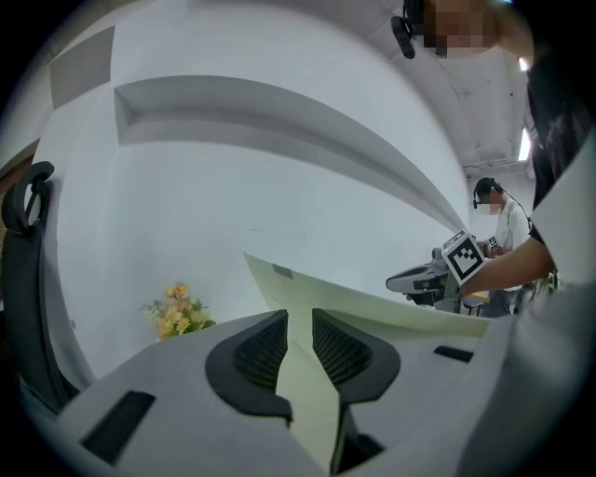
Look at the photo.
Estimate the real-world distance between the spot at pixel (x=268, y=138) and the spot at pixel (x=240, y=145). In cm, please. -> The distance is about 10.9 cm.
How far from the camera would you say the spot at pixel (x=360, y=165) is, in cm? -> The camera is 63.5 cm from the spot at pixel (x=360, y=165).
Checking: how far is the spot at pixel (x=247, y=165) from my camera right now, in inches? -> 17.1 in from the camera.
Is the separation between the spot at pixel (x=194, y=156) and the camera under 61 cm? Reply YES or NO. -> YES
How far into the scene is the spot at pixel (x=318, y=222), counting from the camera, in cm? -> I'd say 54.8 cm.
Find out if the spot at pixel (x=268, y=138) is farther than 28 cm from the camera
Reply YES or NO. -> YES
